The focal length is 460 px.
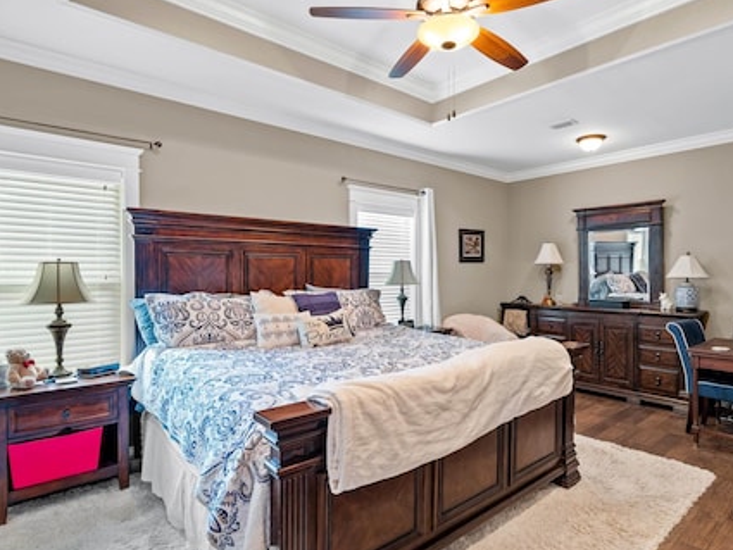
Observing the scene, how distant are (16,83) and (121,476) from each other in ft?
8.47

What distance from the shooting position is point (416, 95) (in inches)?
163

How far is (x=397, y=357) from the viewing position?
2.78 meters

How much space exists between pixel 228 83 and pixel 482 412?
9.69 ft

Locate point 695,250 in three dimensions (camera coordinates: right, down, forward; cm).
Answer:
(354, -26, 458)

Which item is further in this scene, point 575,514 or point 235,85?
point 235,85

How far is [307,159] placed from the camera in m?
4.42

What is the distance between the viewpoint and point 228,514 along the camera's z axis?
1.77 m

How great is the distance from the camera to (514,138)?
15.4 feet

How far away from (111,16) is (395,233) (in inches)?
126

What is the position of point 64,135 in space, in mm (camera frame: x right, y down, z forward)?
(-1985, -934, 3259)

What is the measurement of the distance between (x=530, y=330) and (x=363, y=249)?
250 centimetres

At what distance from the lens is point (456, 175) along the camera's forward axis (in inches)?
227

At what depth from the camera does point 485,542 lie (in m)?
2.34

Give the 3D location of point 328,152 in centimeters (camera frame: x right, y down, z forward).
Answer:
(-35, -121, 457)

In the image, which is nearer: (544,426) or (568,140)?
(544,426)

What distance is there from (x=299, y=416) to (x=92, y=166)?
2666 mm

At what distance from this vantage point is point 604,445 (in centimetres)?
350

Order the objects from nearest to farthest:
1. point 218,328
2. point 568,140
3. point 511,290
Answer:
point 218,328 < point 568,140 < point 511,290

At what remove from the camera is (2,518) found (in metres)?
2.76

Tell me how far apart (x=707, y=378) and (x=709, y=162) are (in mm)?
2376

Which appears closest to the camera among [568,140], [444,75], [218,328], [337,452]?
[337,452]
